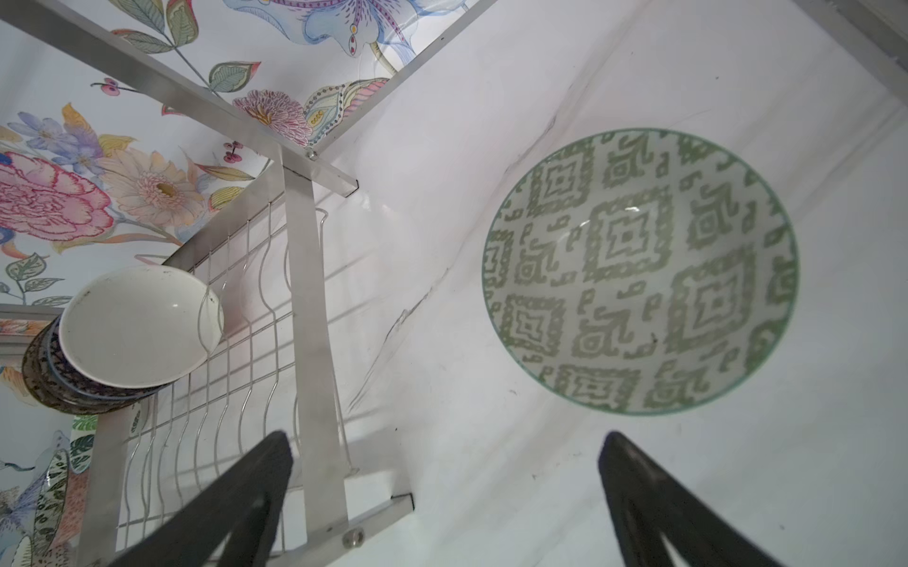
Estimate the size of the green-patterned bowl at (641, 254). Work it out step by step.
Real size ≈ 11.6 cm
Opposite edges: (640, 128), (640, 414)
Size in pixels = 414 - 128 = 286 px
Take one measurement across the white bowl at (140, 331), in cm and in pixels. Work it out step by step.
Real size ≈ 11.4 cm
Opposite edges: (131, 267), (151, 386)
Size in pixels = sqrt((151 - 131)^2 + (386 - 267)^2) = 121 px
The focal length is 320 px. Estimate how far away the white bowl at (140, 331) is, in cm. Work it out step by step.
Distance = focal length * real size / size in pixels = 320 * 11.4 / 121 = 30.1 cm
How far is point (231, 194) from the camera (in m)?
0.457
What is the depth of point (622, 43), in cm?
21.3
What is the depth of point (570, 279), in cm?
19.8
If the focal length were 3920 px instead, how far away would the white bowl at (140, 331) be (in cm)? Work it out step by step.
Distance = focal length * real size / size in pixels = 3920 * 11.4 / 121 = 369.3 cm
